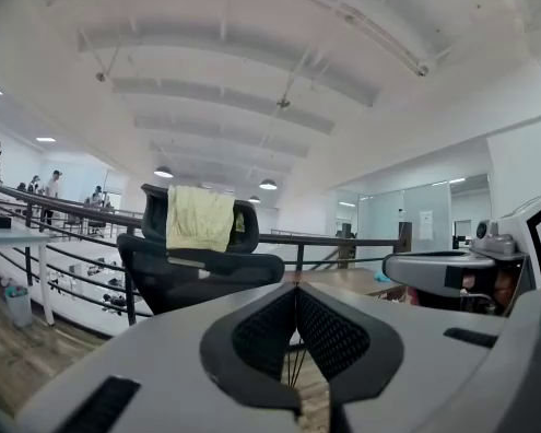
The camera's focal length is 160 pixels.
Measured point to point, the garment at (199, 219) and the surface at (186, 232) are 0.03 m apart.
The range from the camera to the chair at (197, 267) is 0.40 m.
distance from the surface at (259, 95) to the chair at (197, 267) is roughly 3.40 m
The straight-line distance between the surface at (355, 123) and the surface at (413, 261) is 3.66 m.
Measured from the camera, the closer of the garment at (199, 219) and the surface at (266, 93) is the garment at (199, 219).
The distance between the lens and the surface at (186, 232) is 0.28 m.
Of the surface at (232, 61) and the surface at (355, 123), the shallower in depth is the surface at (232, 61).
